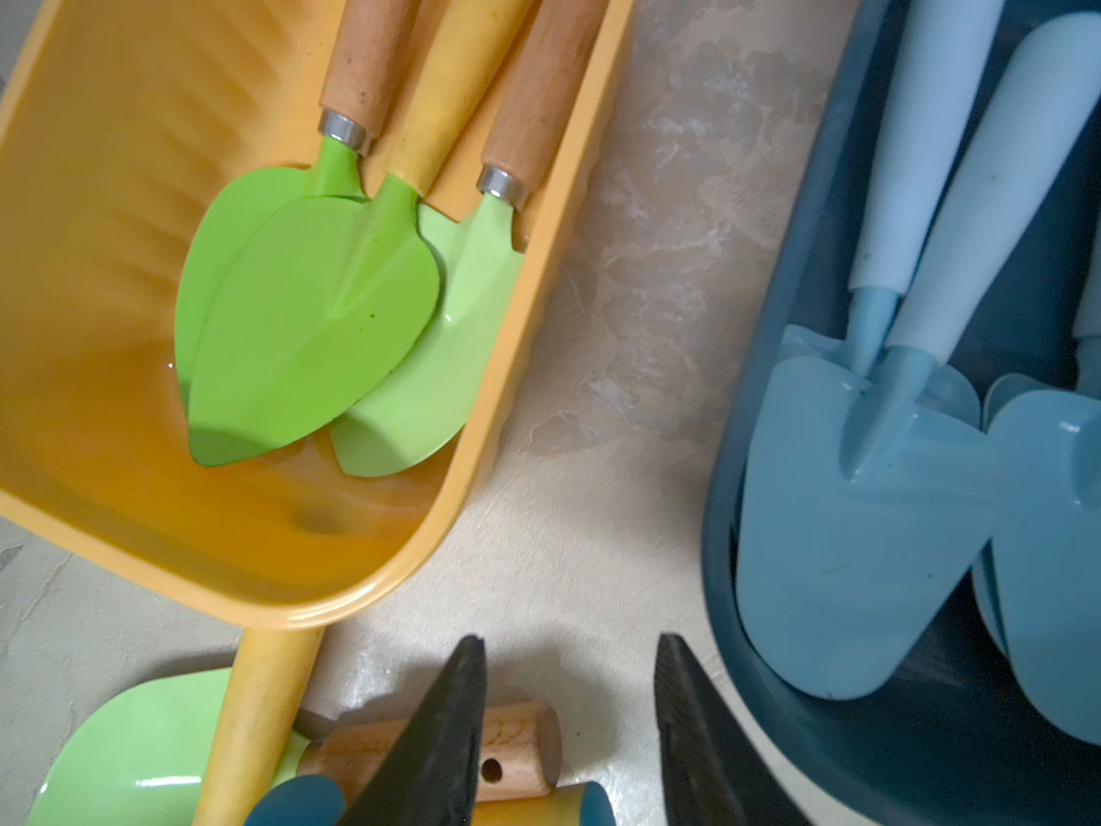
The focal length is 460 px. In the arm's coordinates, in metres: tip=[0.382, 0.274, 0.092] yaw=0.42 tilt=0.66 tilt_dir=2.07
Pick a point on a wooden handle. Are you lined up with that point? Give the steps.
Wooden handle: pixel (276, 655)
Going straight down, the gripper lands at: (583, 603)
Error right in the picture ≈ -0.099 m
Error up in the picture ≈ -0.014 m
Picture right, in the arm's axes = (cos(yaw), sin(yaw)) = (cos(0.42), sin(0.42)) = (0.913, 0.408)
Picture up, in the arm's axes = (-sin(yaw), cos(yaw)) = (-0.408, 0.913)
Move = error right · picture right + error up · picture up = -0.099 · (0.913, 0.408) + (-0.014) · (-0.408, 0.913) = (-0.085, -0.053) m
Target = tip + move = (0.382, 0.274) + (-0.085, -0.053) = (0.297, 0.221) m
Distance to move = √((-0.085)² + (-0.053)²) = 0.100 m
Lined up (within 0.02 m)? 0.100 ≥ 0.02, so no
